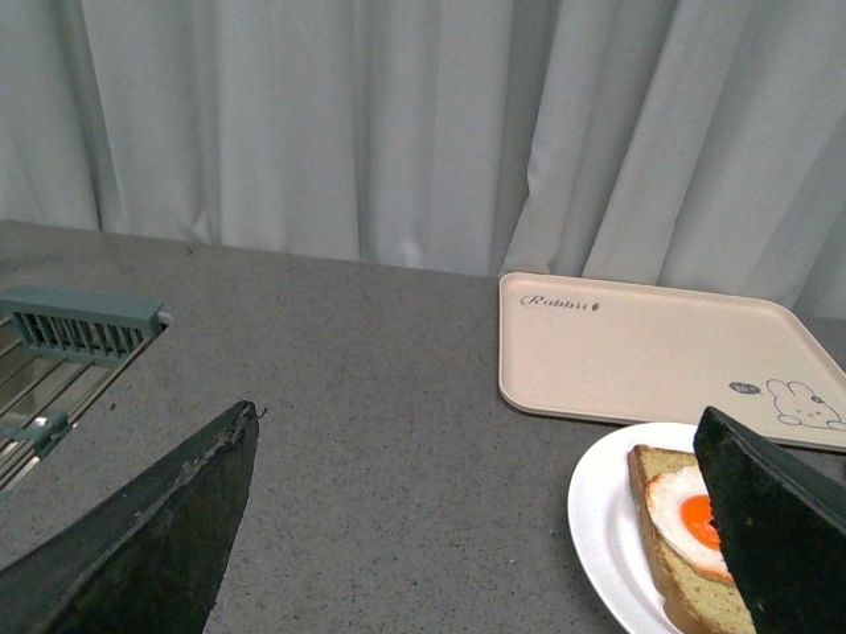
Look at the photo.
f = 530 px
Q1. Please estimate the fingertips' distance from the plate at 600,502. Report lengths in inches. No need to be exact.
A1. About 13 inches from the plate at 600,502.

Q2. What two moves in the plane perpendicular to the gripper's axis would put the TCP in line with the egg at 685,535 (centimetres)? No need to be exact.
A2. It's 17 centimetres to the right and 24 centimetres down.

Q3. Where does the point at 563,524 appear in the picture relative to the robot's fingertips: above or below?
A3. The point at 563,524 appears below the robot's fingertips in the picture.

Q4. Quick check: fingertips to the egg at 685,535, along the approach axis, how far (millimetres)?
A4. Estimated 158 millimetres.

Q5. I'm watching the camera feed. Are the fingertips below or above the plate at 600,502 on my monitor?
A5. In the image, the fingertips are above the plate at 600,502.

